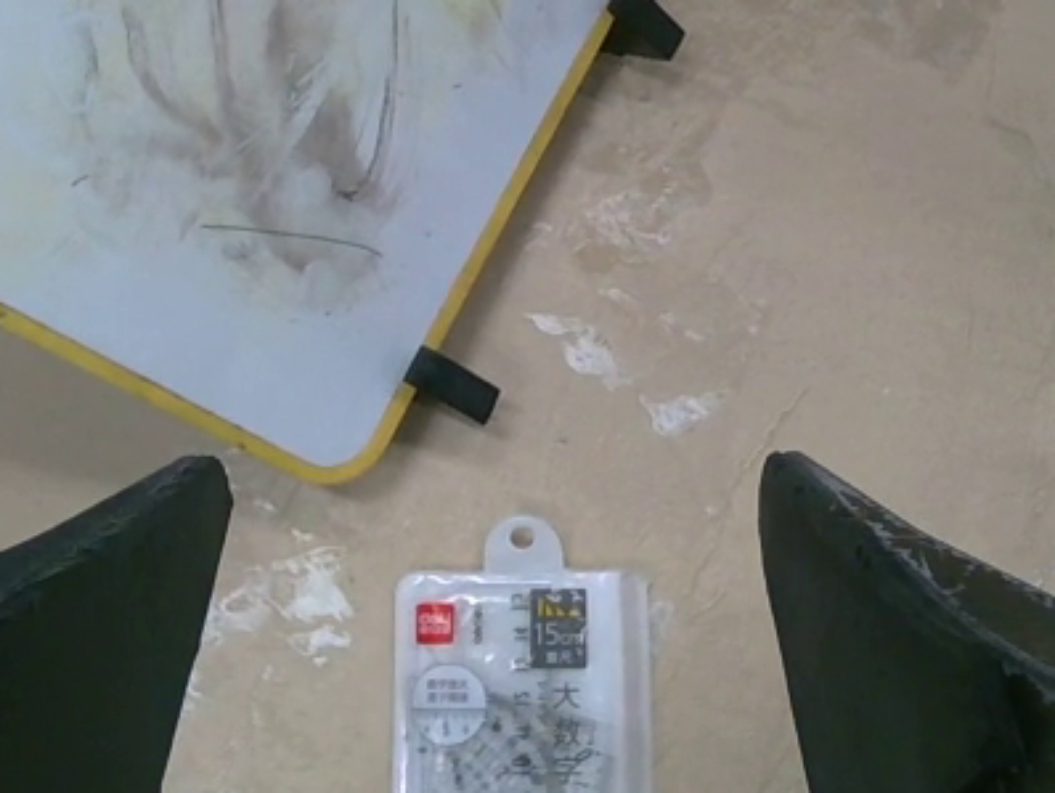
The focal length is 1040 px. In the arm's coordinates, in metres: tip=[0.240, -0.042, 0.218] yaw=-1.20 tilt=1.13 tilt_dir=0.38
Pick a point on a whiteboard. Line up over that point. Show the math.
Whiteboard: at (170, 25)
Spot straight below the gripper: (528, 561)
Gap right in the image: about -0.100 m
Gap up in the image: about 0.143 m
Image right, in the arm's axes = (cos(yaw), sin(yaw)) = (cos(-1.20), sin(-1.20)) = (0.362, -0.932)
Image up, in the arm's axes = (-sin(yaw), cos(yaw)) = (0.932, 0.362)
Move = gap right * image right + gap up * image up = -0.100 * (0.362, -0.932) + 0.143 * (0.932, 0.362) = (0.097, 0.145) m
New position = tip + move = (0.240, -0.042) + (0.097, 0.145) = (0.337, 0.103) m
Distance to move = sqrt(0.097^2 + 0.145^2) = 0.174 m
Already lined up (within 0.02 m)? 0.174 >= 0.02, so no
